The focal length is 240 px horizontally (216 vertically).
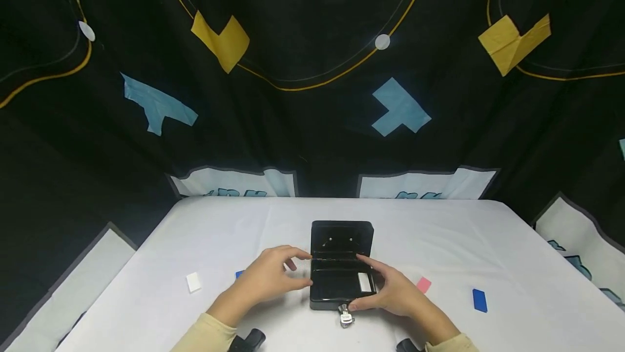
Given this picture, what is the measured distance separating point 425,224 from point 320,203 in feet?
0.974

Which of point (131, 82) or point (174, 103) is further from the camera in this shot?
point (174, 103)

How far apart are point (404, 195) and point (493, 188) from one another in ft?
0.838

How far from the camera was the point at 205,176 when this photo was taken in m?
0.673

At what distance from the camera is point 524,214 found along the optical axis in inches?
26.18

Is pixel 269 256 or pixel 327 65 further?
pixel 327 65

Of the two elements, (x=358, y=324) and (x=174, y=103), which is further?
(x=174, y=103)

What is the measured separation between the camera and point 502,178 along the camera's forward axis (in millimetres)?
678

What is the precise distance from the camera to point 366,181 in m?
0.693

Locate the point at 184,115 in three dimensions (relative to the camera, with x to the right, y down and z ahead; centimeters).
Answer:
(-30.4, -15.0, 53.6)

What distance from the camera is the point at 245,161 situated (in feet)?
2.112

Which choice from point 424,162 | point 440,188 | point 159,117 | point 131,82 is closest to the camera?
point 131,82

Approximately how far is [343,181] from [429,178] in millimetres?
249

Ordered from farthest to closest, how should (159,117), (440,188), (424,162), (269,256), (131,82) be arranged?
(440,188) → (424,162) → (159,117) → (131,82) → (269,256)

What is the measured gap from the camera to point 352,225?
1.620ft

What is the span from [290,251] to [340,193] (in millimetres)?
336

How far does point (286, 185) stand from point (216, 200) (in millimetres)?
216

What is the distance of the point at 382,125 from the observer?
1.821 feet

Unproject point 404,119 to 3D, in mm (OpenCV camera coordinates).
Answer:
(198, -143, 549)

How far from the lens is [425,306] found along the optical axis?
0.372 meters

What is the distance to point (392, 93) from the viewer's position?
0.507 m

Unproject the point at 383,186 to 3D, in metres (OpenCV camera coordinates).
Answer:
(0.192, 0.038, 0.711)

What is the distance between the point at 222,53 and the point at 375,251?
596 millimetres
